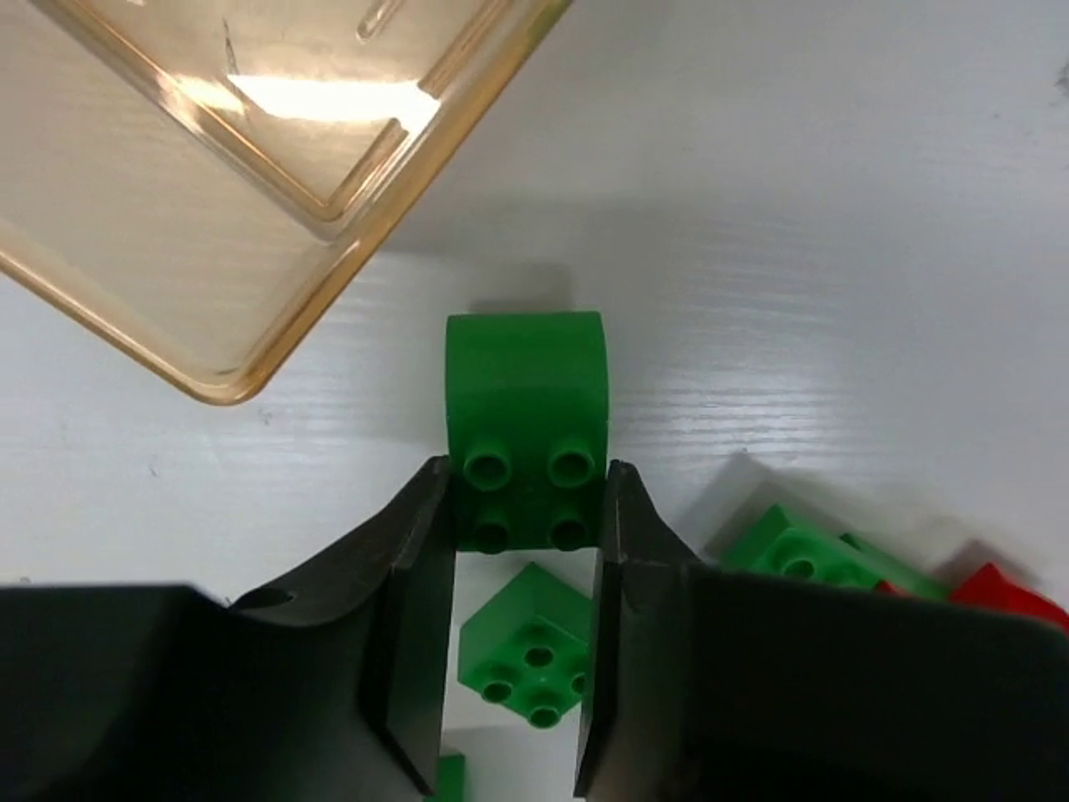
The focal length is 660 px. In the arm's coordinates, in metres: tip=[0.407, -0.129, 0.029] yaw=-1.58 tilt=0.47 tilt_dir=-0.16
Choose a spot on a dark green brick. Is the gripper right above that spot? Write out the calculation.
Dark green brick: pixel (526, 418)
Where the gripper would land: (507, 480)
Gap right in the image ≈ 0.003 m
Gap up in the image ≈ 0.023 m
Image right, in the arm's axes = (cos(yaw), sin(yaw)) = (cos(-1.58), sin(-1.58)) = (-0.009, -1.000)
Image up, in the arm's axes = (-sin(yaw), cos(yaw)) = (1.000, -0.009)
Move = gap right × image right + gap up × image up = 0.003 × (-0.009, -1.000) + 0.023 × (1.000, -0.009) = (0.023, -0.003) m
New position = tip + move = (0.407, -0.129) + (0.023, -0.003) = (0.430, -0.132) m
Distance to move = √(0.023² + (-0.003)²) = 0.023 m
Lined up (within 0.02 m)? 0.023 ≥ 0.02, so no
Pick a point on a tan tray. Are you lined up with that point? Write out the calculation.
Tan tray: pixel (251, 167)
Where the gripper would land: (507, 480)
Gap right in the image ≈ -0.051 m
Gap up in the image ≈ 0.067 m
Image right, in the arm's axes = (cos(yaw), sin(yaw)) = (cos(-1.58), sin(-1.58)) = (-0.009, -1.000)
Image up, in the arm's axes = (-sin(yaw), cos(yaw)) = (1.000, -0.009)
Move = gap right × image right + gap up × image up = -0.051 × (-0.009, -1.000) + 0.067 × (1.000, -0.009) = (0.067, 0.050) m
New position = tip + move = (0.407, -0.129) + (0.067, 0.050) = (0.474, -0.079) m
Distance to move = √(0.067² + 0.050²) = 0.084 m
Lined up (within 0.02 m)? 0.084 ≥ 0.02, so no
